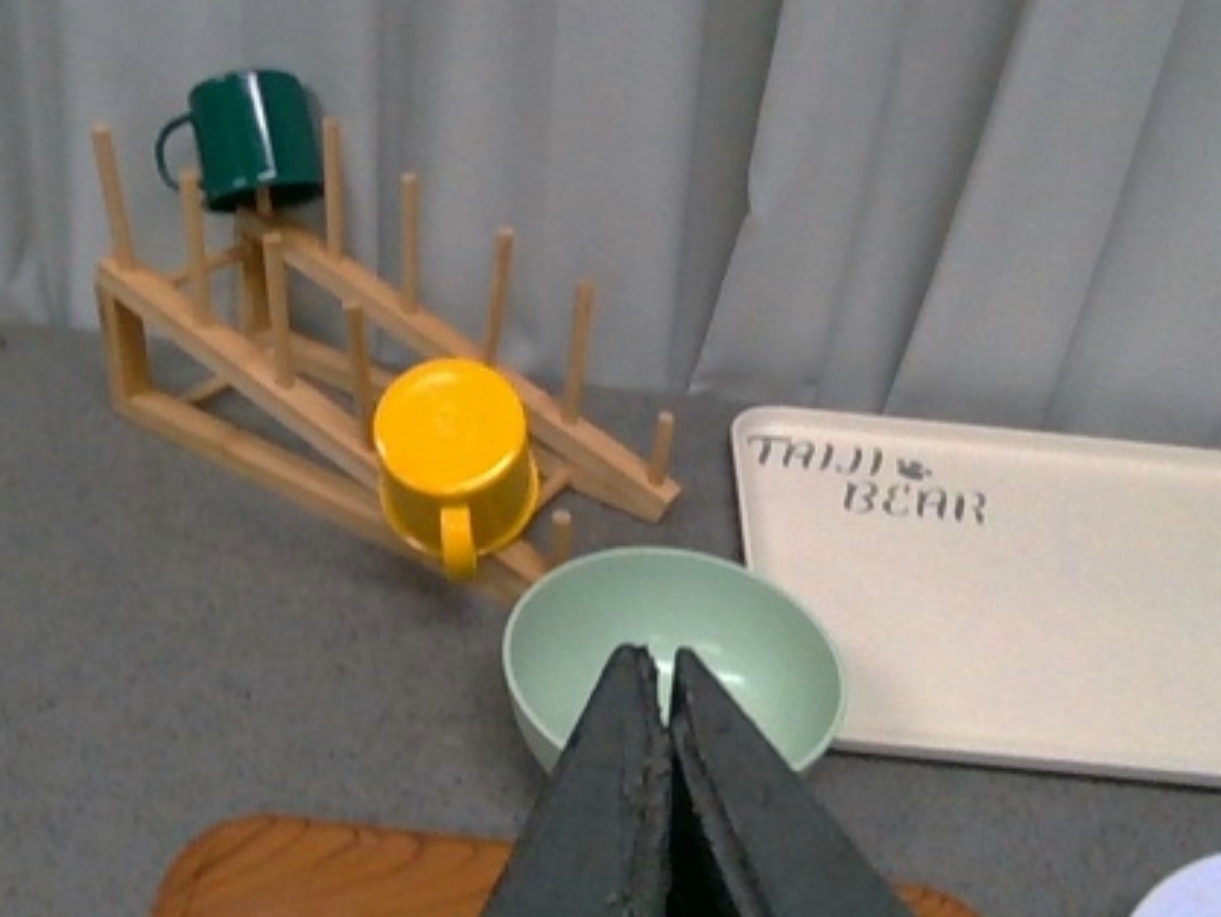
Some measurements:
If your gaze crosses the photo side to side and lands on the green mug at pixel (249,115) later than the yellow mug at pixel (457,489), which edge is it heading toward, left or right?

left

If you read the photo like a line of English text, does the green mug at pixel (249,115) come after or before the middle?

before

